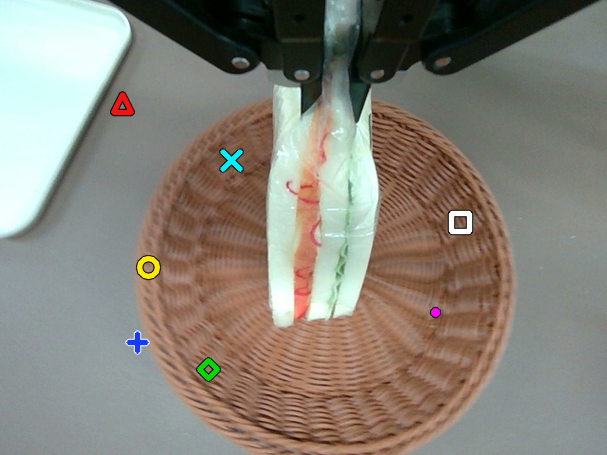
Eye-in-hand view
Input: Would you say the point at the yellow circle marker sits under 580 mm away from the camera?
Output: yep
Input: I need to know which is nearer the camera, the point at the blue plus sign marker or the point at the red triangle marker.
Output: That would be the point at the blue plus sign marker.
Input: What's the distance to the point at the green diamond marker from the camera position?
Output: Depth: 272 mm.
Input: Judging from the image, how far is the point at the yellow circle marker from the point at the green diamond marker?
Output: Around 87 mm, point to point.
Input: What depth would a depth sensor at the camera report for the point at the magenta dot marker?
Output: Looks like 316 mm.
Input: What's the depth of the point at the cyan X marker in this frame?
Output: Around 327 mm.
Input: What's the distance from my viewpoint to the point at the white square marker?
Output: 321 mm from the camera.
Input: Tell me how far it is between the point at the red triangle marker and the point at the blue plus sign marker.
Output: ~237 mm
